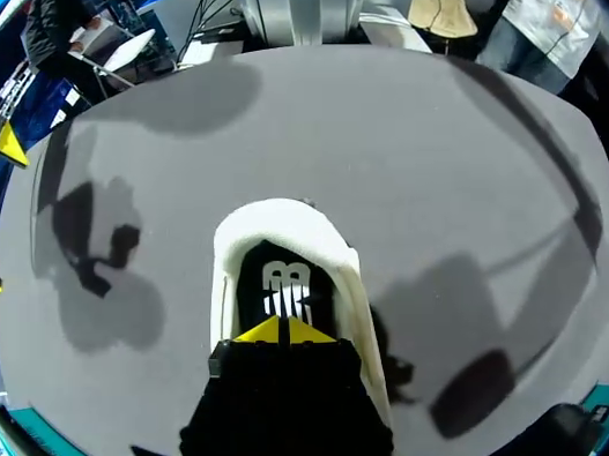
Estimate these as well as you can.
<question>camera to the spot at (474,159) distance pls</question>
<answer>212 mm.</answer>
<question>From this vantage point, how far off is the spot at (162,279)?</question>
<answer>195 mm.</answer>
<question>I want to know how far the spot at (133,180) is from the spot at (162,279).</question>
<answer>125 mm.</answer>
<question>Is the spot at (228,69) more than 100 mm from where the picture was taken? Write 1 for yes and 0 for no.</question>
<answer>1</answer>
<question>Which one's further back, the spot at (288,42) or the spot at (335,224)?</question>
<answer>The spot at (288,42).</answer>
